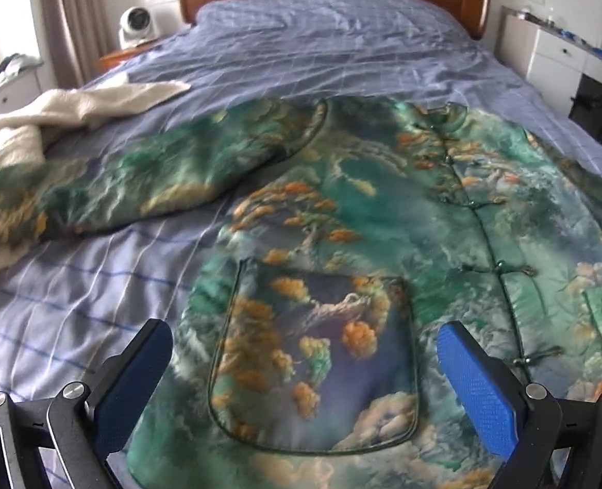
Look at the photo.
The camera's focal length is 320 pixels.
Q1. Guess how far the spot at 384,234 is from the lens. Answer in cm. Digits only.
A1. 29

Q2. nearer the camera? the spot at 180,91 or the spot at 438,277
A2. spot at 438,277

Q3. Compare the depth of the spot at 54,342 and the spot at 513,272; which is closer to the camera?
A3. spot at 54,342

